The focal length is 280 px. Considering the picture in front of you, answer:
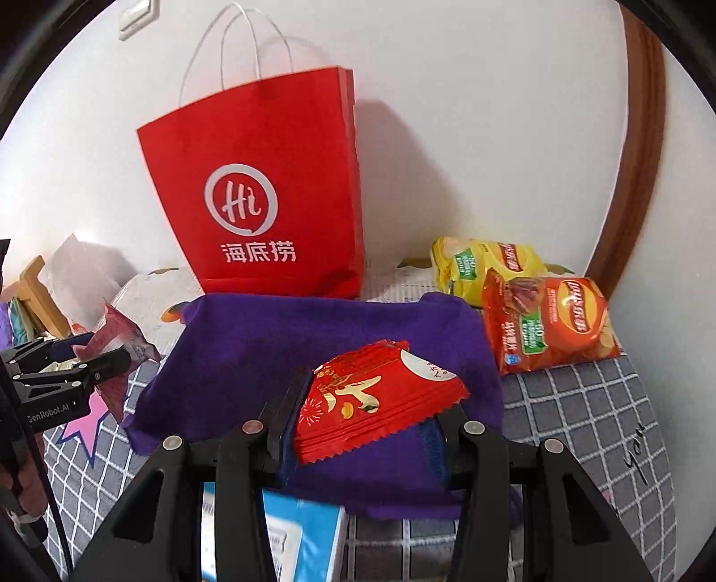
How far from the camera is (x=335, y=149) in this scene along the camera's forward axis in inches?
8.27

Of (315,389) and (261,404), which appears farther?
(261,404)

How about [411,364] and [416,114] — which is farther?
[416,114]

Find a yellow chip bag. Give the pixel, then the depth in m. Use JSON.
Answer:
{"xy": [487, 264], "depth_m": 0.316}

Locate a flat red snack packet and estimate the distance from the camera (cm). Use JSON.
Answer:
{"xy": [371, 398], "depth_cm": 8.1}

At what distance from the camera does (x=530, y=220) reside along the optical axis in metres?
0.375

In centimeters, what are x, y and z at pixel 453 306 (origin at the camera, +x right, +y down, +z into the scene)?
(9.5, 0.2, 28.1)

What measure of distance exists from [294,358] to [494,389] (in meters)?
0.203

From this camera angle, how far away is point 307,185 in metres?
0.233

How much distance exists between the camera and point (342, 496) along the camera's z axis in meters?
0.186

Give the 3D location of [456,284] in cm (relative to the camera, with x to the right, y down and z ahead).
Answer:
(10.8, -2.3, 30.9)

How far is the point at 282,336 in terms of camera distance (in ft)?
1.001

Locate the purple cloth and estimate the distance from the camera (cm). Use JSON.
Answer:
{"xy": [278, 353], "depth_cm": 29.2}

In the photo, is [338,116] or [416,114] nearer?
[338,116]

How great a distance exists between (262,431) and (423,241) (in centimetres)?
38.7

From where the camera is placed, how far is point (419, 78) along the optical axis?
0.250 meters

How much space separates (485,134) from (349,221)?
23.4 centimetres

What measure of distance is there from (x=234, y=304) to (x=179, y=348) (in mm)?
90

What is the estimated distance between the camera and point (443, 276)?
33.3 centimetres

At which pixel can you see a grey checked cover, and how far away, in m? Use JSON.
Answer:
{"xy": [581, 411], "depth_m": 0.211}

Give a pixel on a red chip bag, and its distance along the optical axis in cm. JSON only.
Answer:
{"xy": [545, 323], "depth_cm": 24.7}

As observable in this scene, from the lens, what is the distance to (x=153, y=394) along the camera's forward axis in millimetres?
216

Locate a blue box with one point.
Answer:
[304,541]
